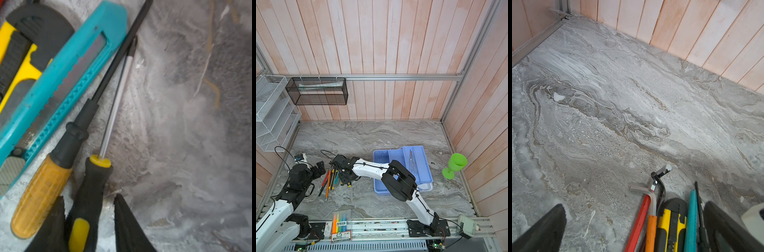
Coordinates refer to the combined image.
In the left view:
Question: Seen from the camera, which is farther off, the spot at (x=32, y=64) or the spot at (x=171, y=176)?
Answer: the spot at (x=171, y=176)

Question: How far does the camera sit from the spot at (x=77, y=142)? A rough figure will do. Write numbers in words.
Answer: eight centimetres

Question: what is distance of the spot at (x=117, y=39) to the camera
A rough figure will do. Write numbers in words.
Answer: eight centimetres

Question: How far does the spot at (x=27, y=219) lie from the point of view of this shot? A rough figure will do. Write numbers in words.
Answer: eight centimetres

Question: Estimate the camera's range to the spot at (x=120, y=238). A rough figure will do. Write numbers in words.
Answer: eight centimetres

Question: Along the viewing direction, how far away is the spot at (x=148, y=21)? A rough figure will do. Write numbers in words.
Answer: nine centimetres

